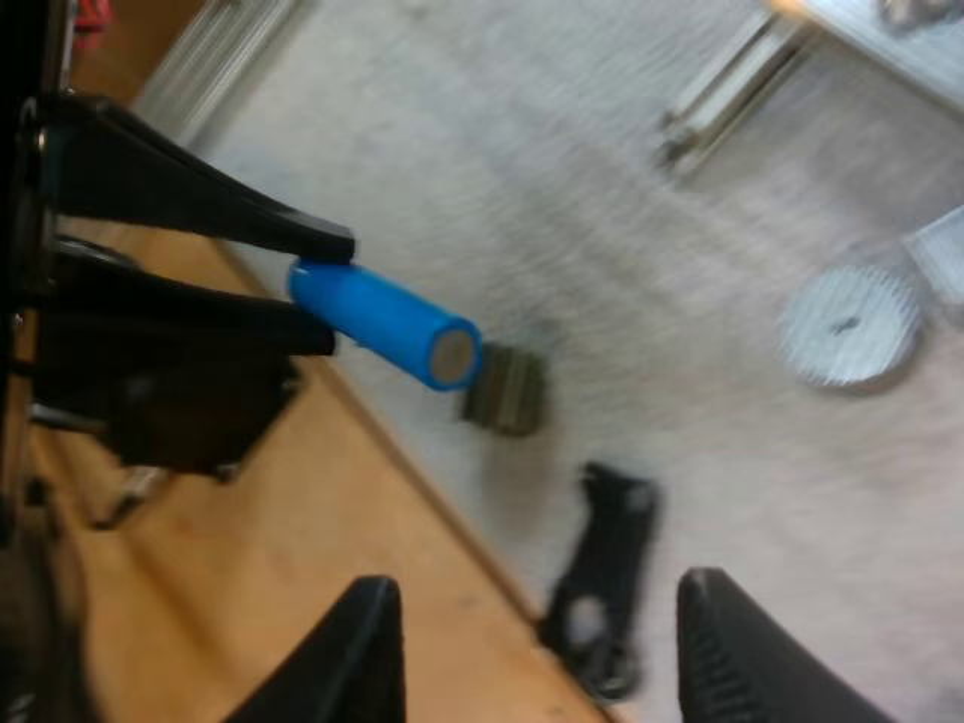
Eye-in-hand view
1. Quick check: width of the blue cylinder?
1.7 cm wide.
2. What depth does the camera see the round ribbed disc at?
It's 37.5 cm away.
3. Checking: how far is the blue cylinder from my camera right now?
It's 20.8 cm away.
